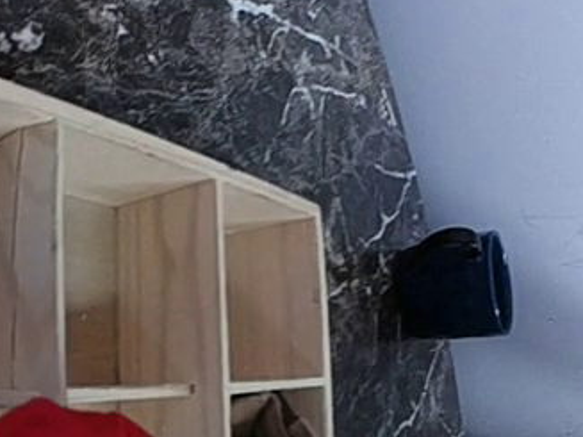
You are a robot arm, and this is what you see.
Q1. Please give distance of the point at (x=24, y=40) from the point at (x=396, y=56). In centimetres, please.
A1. approximately 53.4 centimetres

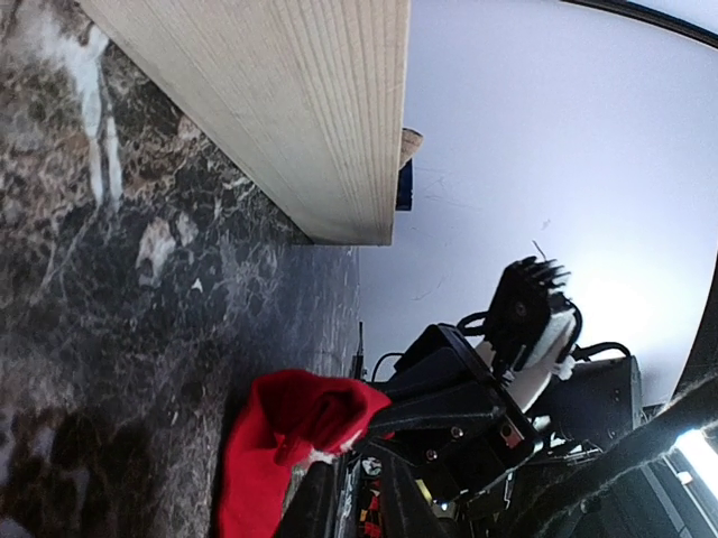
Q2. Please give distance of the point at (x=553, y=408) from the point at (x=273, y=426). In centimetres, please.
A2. approximately 18.3 centimetres

